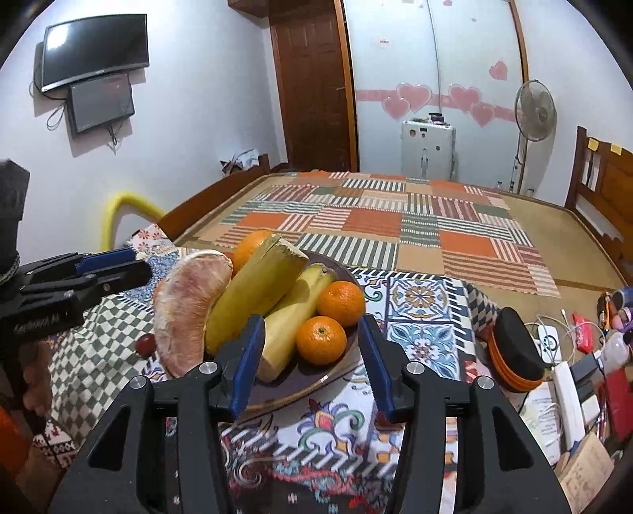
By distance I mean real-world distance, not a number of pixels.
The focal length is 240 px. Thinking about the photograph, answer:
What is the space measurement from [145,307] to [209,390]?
274 millimetres

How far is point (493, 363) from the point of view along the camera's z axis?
0.855 ft

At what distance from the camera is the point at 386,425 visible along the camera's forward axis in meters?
0.136

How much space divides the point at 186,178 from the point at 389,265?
1558mm

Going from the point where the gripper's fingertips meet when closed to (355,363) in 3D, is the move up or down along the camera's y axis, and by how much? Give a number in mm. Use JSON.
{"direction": "down", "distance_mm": 45}

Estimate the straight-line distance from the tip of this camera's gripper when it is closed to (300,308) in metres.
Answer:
0.055

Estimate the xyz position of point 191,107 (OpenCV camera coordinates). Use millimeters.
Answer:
(-865, -1146, 1382)

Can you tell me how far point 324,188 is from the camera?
1064mm

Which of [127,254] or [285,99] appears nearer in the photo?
[127,254]

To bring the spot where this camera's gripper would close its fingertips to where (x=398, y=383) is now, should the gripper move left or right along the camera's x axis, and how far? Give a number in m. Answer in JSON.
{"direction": "right", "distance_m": 0.029}

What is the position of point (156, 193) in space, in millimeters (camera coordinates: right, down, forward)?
(-968, -445, 1299)

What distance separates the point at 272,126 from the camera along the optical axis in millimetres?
2514

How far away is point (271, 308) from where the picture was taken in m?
0.182

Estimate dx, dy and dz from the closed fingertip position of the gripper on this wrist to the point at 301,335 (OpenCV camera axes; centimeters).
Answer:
(-0.6, 1.3, 3.2)

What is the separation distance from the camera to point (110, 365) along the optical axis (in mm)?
185

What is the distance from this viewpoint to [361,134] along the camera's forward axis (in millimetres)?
1814

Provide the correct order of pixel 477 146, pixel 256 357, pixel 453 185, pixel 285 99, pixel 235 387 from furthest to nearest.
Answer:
1. pixel 285 99
2. pixel 477 146
3. pixel 453 185
4. pixel 256 357
5. pixel 235 387

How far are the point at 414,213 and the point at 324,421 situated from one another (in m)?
0.794

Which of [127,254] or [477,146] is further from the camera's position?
[477,146]

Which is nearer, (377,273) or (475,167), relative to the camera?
(377,273)

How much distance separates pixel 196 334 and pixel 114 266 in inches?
3.11

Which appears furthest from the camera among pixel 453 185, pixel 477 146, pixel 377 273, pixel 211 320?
pixel 477 146

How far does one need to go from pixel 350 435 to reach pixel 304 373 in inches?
2.25

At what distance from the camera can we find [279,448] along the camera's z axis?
13.1cm

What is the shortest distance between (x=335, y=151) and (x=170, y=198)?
1819 mm

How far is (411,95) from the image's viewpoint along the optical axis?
145.7 centimetres

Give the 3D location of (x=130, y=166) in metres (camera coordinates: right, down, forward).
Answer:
(-1.039, -0.565, 1.067)
